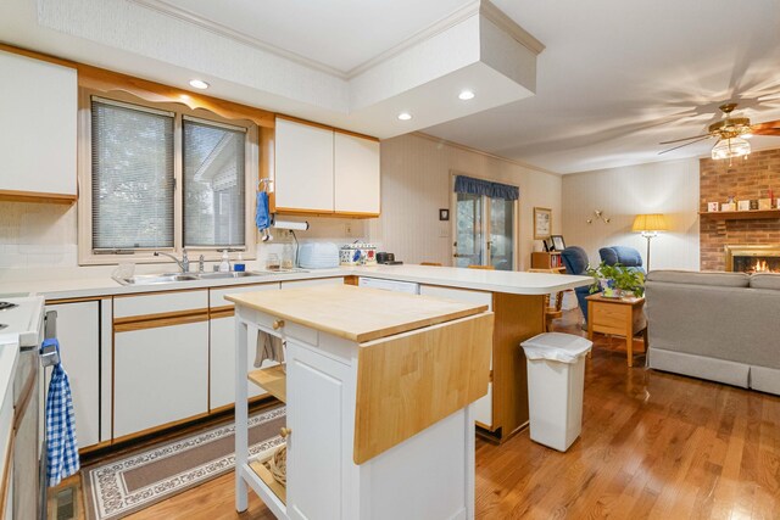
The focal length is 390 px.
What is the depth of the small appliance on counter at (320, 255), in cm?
350.4
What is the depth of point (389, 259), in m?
4.00
